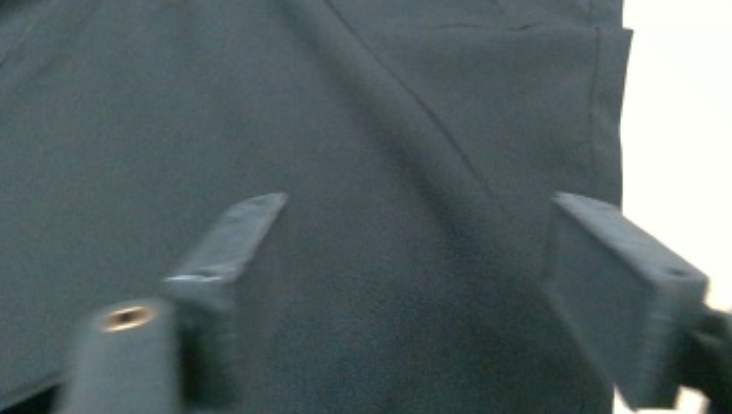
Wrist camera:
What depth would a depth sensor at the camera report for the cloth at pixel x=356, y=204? 0.156 m.
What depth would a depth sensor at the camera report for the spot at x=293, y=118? 0.175 m.
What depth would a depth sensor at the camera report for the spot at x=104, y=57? 0.193 m.
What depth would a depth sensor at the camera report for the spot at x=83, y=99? 0.184 m.
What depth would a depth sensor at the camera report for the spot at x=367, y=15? 0.199 m.
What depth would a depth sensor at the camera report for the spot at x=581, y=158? 0.159 m.
